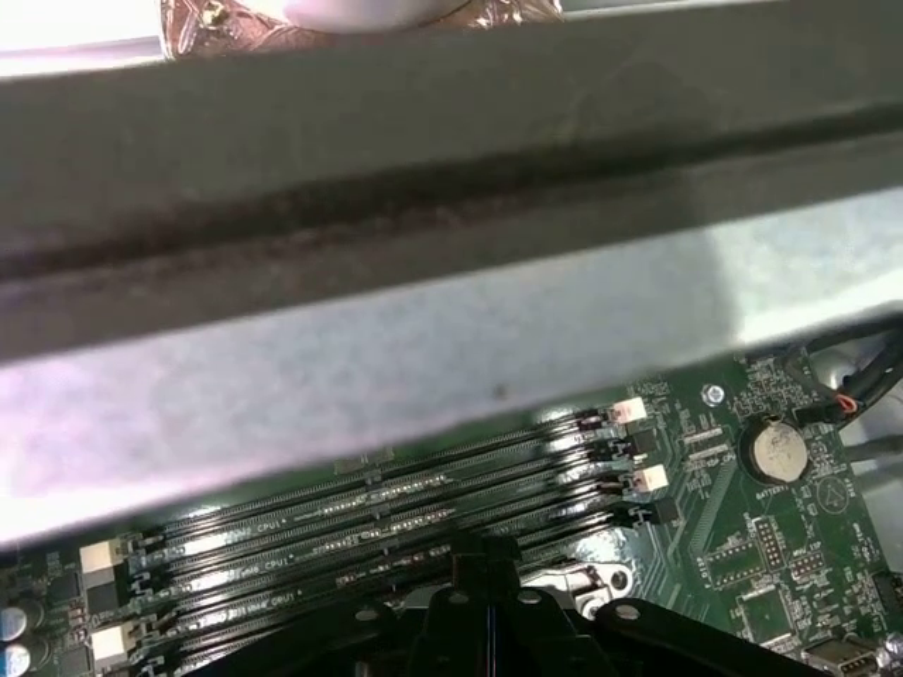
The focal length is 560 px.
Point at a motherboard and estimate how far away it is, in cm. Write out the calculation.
Position in the image: (687, 483)
Edges: (137, 516), (868, 515)
Apparent size = sqrt((868 - 137)^2 + (516 - 515)^2) = 731 px
Actual size ≈ 23.9 cm
Depth = focal length * actual size / apparent size = 560 * 23.9 / 731 = 18.3 cm
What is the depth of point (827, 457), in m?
0.20
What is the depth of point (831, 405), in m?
0.18
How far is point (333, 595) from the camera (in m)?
0.16
